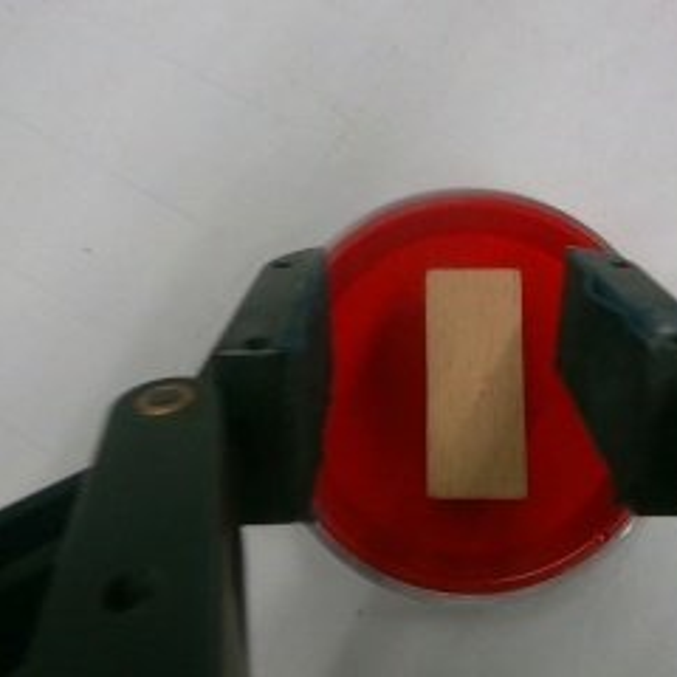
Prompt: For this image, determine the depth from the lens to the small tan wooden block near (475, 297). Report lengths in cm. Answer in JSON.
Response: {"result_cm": 8.8}

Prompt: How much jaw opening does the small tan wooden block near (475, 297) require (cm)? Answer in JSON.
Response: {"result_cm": 1.3}

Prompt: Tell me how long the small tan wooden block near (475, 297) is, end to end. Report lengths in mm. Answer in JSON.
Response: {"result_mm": 32}

